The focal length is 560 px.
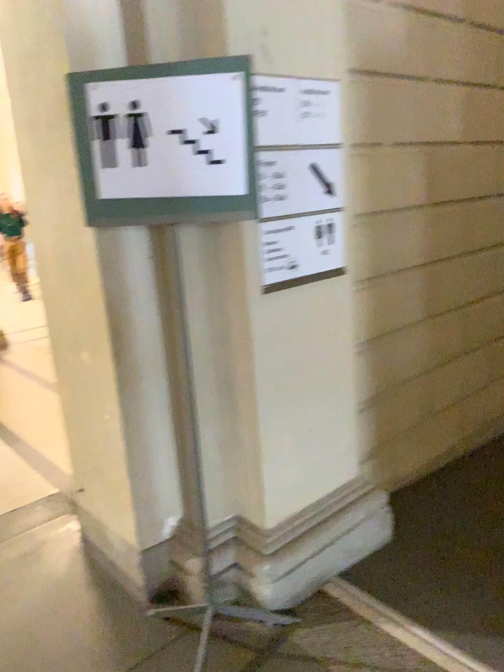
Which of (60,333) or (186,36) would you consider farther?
(60,333)

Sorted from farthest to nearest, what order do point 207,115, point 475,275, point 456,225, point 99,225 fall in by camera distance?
point 475,275 → point 456,225 → point 99,225 → point 207,115

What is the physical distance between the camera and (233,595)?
6.65 feet

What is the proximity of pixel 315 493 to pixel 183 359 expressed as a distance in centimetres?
82

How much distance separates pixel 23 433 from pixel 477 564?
9.49 ft

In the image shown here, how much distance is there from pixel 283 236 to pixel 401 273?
978 mm

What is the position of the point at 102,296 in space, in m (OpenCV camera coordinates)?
(-0.50, -0.12, 1.86)

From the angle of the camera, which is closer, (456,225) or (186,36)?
(186,36)

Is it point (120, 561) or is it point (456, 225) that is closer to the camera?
point (120, 561)

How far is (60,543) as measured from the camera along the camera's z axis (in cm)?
253

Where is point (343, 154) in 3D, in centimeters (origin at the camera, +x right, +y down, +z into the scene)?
(34, -66, 207)

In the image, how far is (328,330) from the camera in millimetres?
2113

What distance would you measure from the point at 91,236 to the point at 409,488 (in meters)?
2.04

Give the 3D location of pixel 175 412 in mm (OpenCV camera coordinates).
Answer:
(-283, 287, 2055)

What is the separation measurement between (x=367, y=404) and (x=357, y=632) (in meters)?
1.00

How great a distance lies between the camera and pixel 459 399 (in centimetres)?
320

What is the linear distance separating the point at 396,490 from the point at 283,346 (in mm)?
1322

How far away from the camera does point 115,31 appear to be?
1725 millimetres

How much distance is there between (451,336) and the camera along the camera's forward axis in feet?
9.98

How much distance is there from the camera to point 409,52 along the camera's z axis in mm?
2459

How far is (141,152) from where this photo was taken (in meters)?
1.50

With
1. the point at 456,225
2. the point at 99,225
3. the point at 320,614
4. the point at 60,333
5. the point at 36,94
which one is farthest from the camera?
the point at 456,225

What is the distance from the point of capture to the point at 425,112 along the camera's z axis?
2.61 meters
